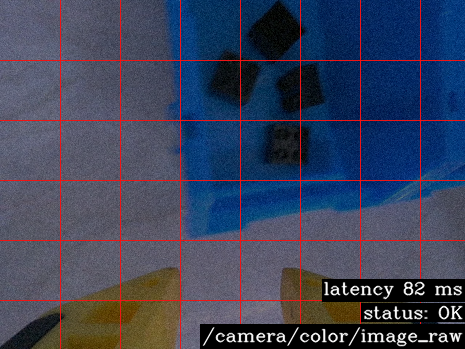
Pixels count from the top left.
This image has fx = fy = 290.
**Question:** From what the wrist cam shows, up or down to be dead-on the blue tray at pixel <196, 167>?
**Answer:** up

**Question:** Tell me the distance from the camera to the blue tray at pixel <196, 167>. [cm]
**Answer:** 12.7

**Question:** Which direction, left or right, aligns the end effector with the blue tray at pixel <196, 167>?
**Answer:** left

